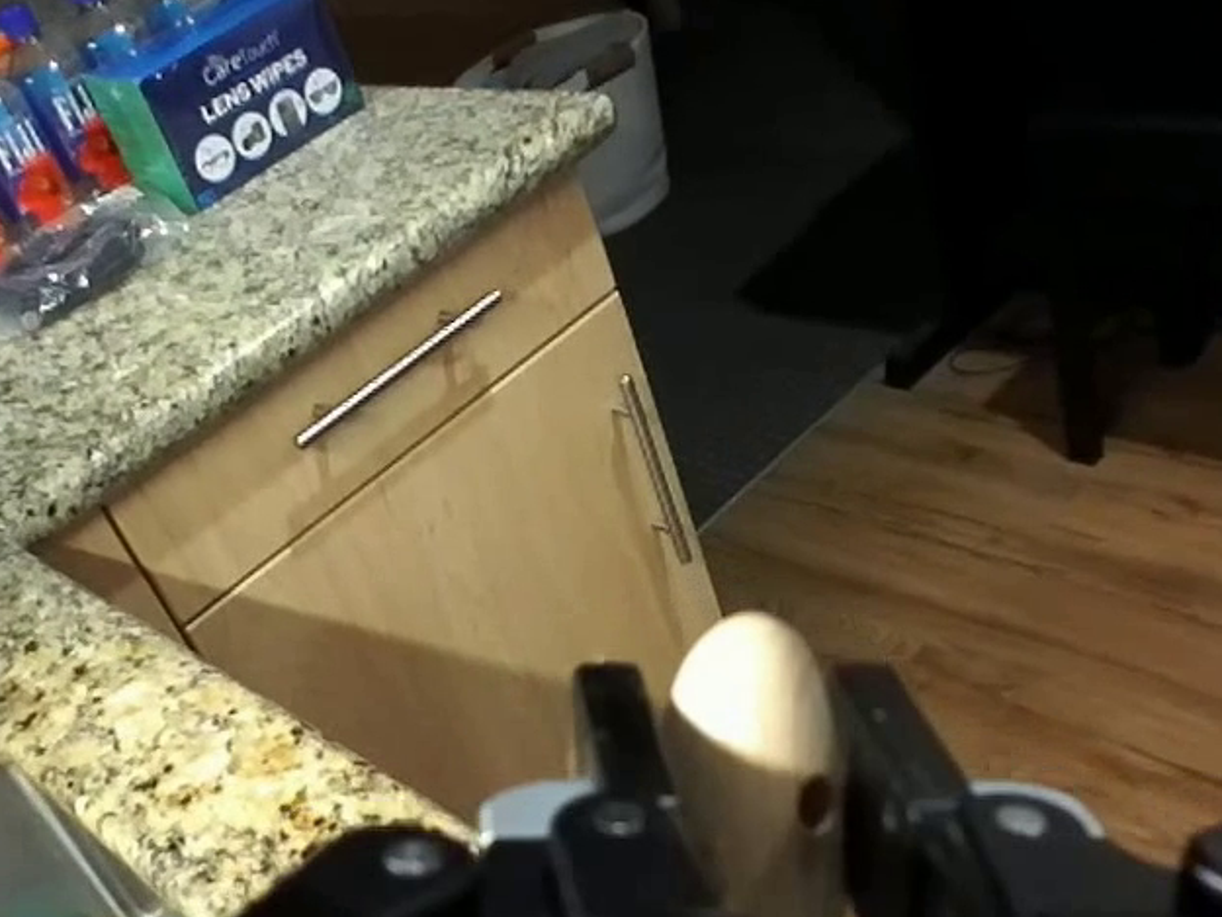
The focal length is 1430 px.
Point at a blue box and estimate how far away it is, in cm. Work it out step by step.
Location: (243, 90)
Edge pixels: (123, 150), (337, 35)
Span in pixels = sqrt((337 - 123)^2 + (150 - 35)^2) = 243 px
Real span ≈ 20.0 cm
Depth = focal length * real span / span in pixels = 1430 * 20.0 / 243 = 117.7 cm
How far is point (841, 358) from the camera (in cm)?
217.3
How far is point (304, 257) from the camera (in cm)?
102.7
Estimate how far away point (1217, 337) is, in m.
1.906
